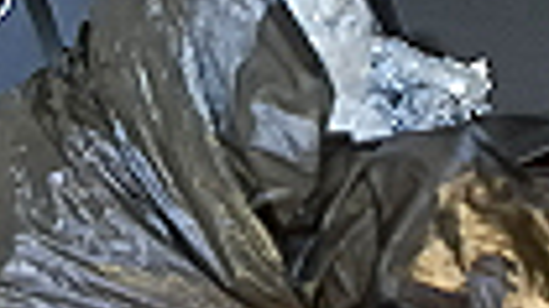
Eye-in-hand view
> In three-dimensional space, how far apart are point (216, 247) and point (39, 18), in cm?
roughly 34.8 cm
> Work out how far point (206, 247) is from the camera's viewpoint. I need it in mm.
roughly 122 mm
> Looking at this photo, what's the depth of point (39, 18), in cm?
roughly 38.8 cm
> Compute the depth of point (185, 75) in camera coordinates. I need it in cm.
roughly 12.8 cm
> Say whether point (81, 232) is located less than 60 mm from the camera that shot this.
nope
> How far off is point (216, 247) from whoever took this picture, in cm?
roughly 12.2 cm
